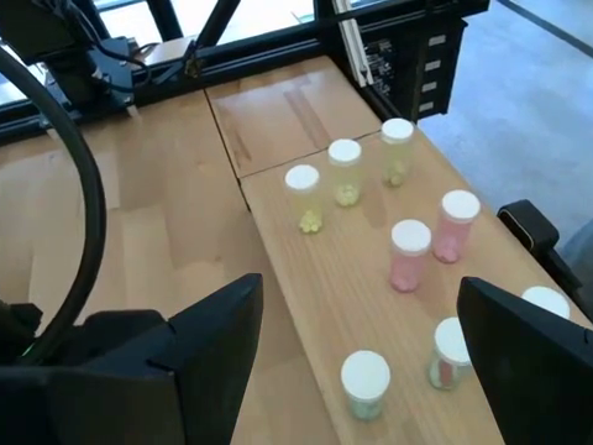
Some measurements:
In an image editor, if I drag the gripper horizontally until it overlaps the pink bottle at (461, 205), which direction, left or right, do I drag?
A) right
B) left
A
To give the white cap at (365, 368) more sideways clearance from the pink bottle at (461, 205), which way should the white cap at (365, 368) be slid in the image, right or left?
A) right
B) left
B
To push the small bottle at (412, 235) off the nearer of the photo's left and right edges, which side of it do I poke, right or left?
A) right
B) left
B
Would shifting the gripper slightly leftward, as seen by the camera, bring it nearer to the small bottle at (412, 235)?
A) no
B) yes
A
